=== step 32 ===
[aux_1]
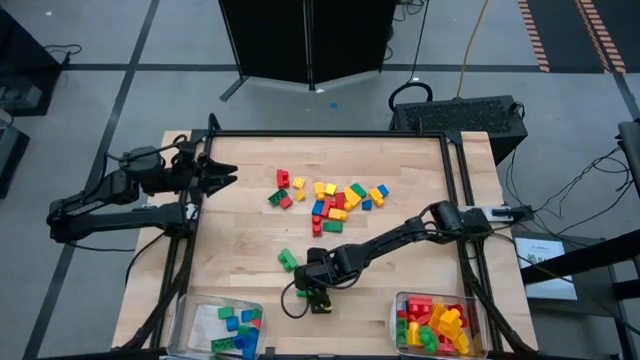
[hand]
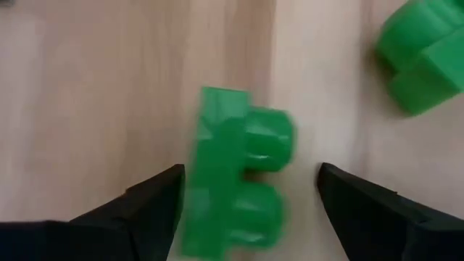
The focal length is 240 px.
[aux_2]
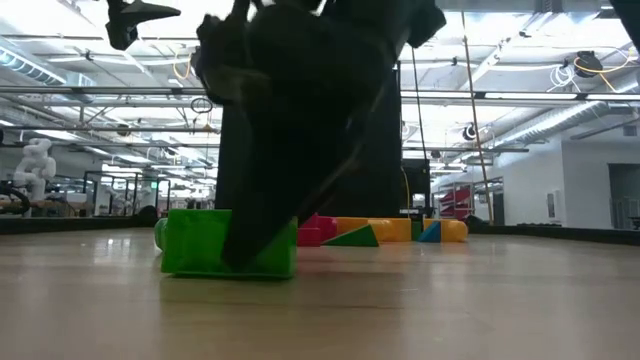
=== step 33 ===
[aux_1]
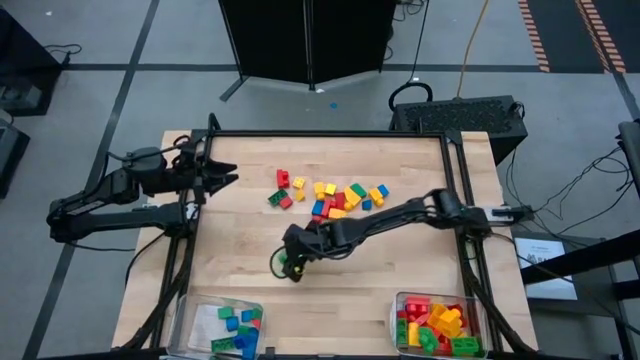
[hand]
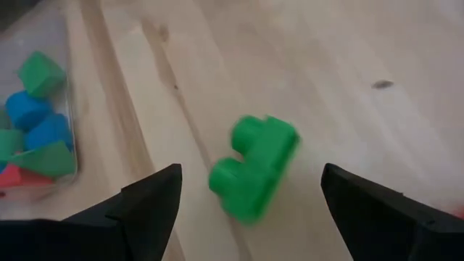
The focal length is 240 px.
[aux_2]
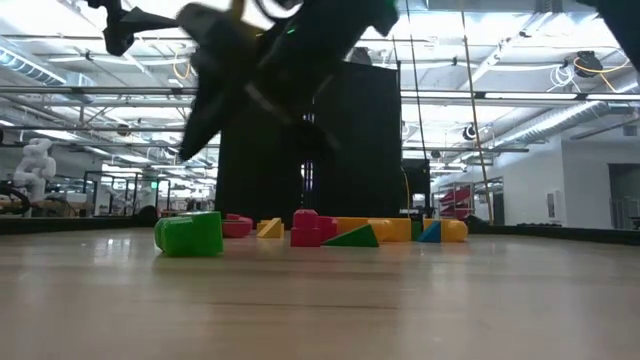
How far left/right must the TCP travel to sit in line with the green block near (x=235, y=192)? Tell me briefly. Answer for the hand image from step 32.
My estimate is 9 mm to the left.
